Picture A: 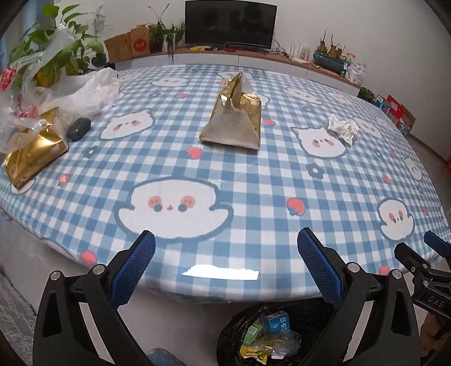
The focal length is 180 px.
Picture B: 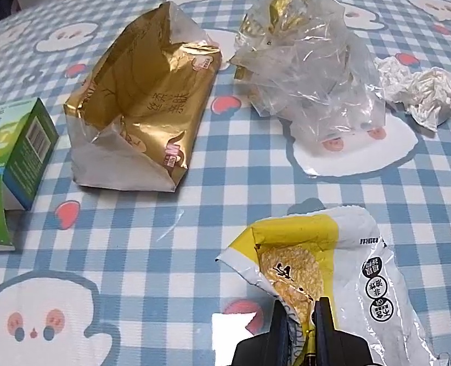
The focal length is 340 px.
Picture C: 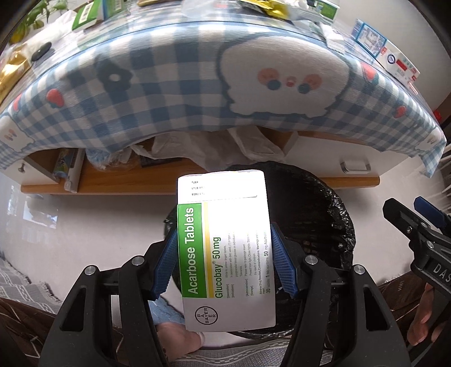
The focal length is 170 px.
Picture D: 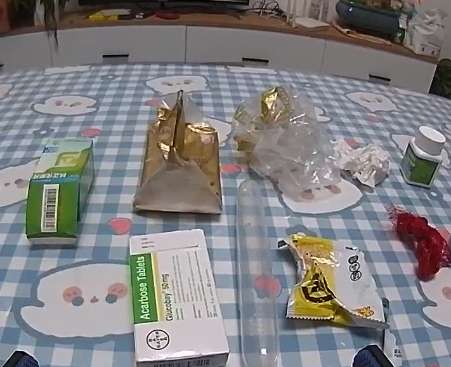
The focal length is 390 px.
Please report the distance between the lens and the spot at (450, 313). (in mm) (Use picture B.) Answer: Maybe 153 mm.
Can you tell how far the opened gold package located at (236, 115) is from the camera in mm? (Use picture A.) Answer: Approximately 196 mm.
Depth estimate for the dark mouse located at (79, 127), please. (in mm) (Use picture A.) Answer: 238 mm from the camera.
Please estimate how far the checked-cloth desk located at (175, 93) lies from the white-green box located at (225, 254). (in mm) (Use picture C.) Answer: roughly 118 mm
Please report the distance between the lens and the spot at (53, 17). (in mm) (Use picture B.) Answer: It's about 445 mm away.
